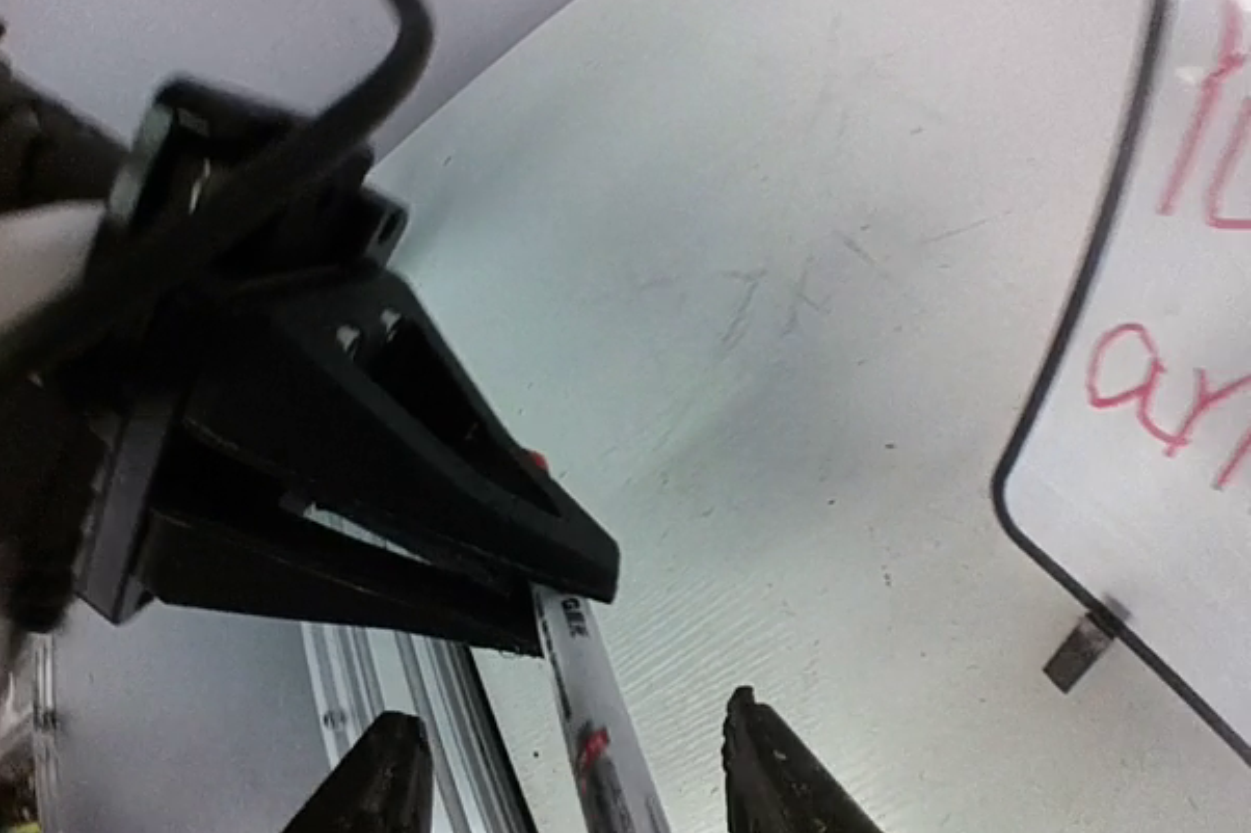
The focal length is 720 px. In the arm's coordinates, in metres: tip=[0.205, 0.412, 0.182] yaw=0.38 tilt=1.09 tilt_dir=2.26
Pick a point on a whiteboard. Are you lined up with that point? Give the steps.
Whiteboard: at (1123, 474)
Where the gripper would land if lowered vertically: (586, 744)
Error right in the picture ≈ 0.112 m
Error up in the picture ≈ 0.057 m
Picture right, in the arm's axes = (cos(yaw), sin(yaw)) = (cos(0.38), sin(0.38)) = (0.929, 0.371)
Picture up, in the arm's axes = (-sin(yaw), cos(yaw)) = (-0.371, 0.929)
Move = error right × picture right + error up × picture up = 0.112 × (0.929, 0.371) + 0.057 × (-0.371, 0.929) = (0.083, 0.095) m
New position = tip + move = (0.205, 0.412) + (0.083, 0.095) = (0.288, 0.507) m
Length of the move = √(0.083² + 0.095²) = 0.126 m
Lined up (within 0.02 m)? 0.126 ≥ 0.02, so no
